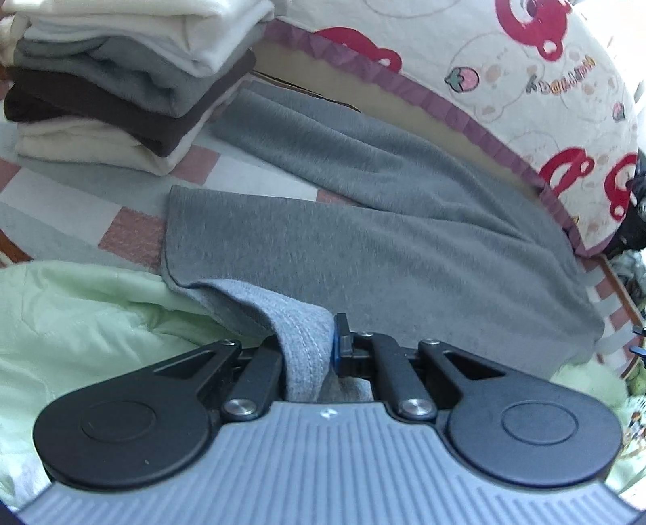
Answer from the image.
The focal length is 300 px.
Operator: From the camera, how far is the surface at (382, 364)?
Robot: Maybe 83 millimeters.
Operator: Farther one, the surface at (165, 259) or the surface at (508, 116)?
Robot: The surface at (508, 116) is further.
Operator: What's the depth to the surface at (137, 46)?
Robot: Somewhere near 173 millimeters.
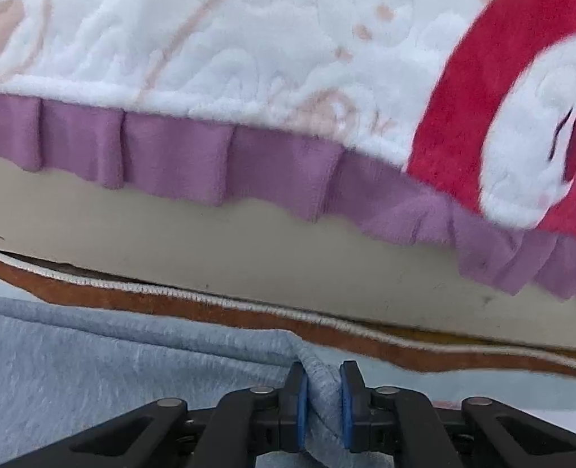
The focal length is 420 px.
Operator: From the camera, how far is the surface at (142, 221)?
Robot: Maybe 246 millimeters.
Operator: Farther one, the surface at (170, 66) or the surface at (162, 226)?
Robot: The surface at (162, 226) is further.
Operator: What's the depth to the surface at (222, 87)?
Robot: Somewhere near 196 millimeters.
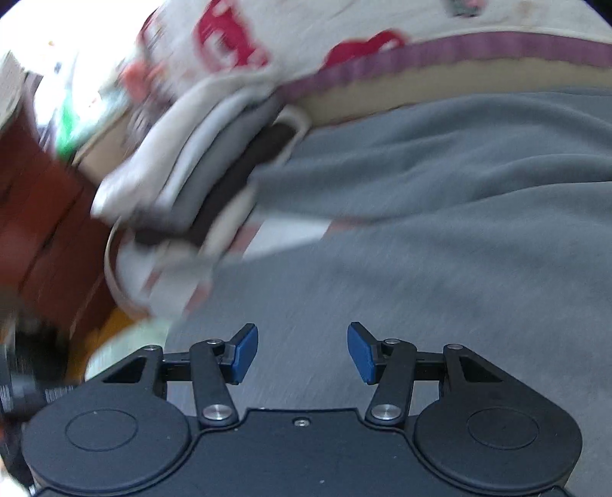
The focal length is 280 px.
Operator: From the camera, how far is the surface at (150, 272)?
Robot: Maybe 576 millimeters.
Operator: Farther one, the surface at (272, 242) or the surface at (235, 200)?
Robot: The surface at (235, 200) is further.
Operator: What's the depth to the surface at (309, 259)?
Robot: Somewhere near 327 millimeters.
